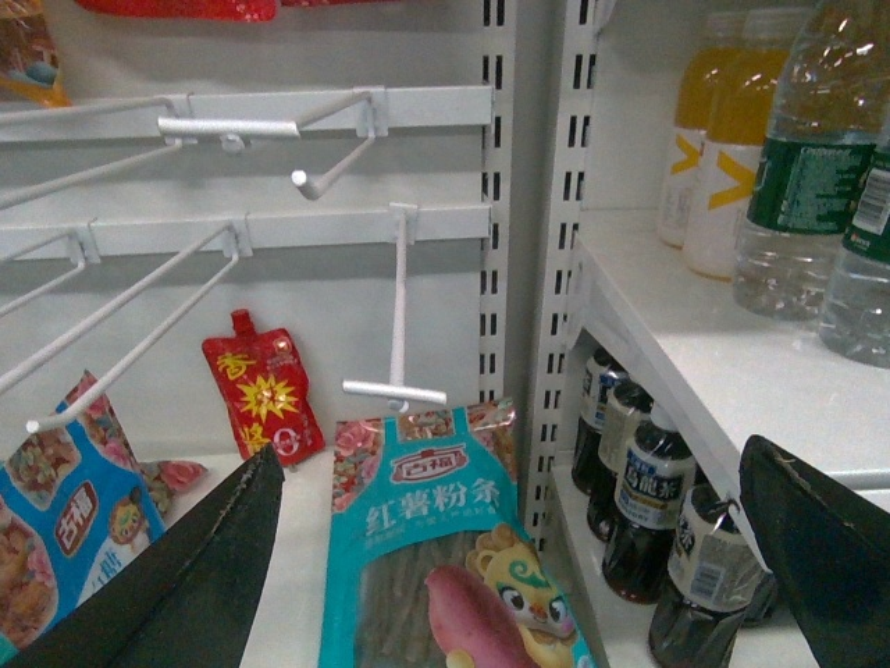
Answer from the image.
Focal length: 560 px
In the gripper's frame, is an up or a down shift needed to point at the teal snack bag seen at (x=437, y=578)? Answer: Down.
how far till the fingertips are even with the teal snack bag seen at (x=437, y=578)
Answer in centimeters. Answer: 19.8 cm.
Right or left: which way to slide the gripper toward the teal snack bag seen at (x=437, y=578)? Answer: Left.
